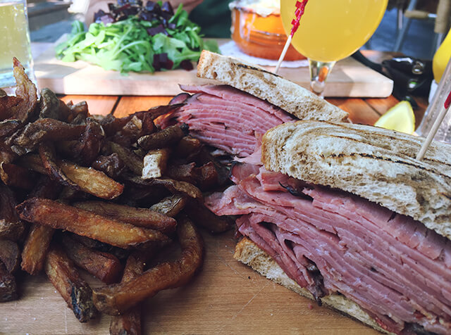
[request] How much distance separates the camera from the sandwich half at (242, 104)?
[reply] Around 34.2 cm.
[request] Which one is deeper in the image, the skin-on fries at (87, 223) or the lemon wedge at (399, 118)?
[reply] The lemon wedge, I'd say.
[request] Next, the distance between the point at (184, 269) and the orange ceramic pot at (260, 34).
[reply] The distance is about 30.1 cm.
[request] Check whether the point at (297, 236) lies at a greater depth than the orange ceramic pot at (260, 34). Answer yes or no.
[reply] No
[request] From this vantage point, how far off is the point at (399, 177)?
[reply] Around 23.7 cm.
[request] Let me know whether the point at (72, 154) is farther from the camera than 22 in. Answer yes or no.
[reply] No
